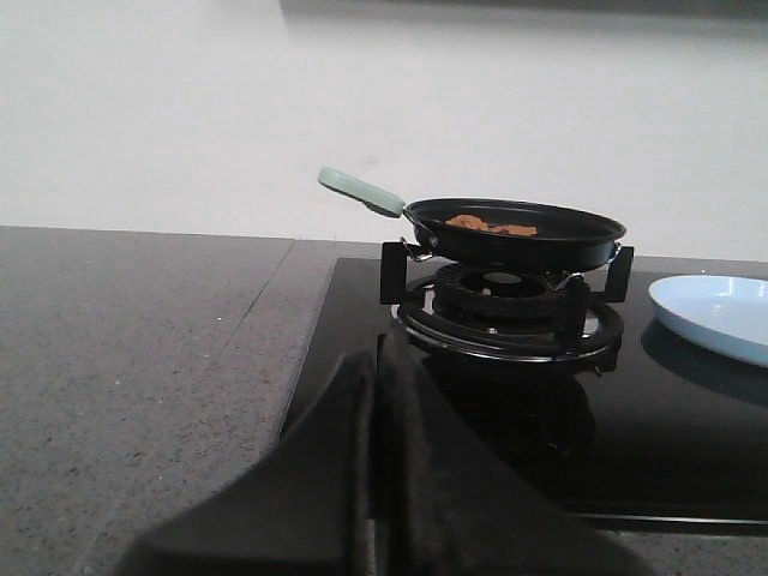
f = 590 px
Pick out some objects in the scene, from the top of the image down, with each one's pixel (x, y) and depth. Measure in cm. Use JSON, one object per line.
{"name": "brown cooked food", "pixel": [462, 220], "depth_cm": 50.2}
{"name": "black frying pan", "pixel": [567, 240], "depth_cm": 38.3}
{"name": "light blue plate", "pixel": [727, 316], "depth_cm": 50.1}
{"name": "black gas stove", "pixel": [443, 418], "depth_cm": 9.4}

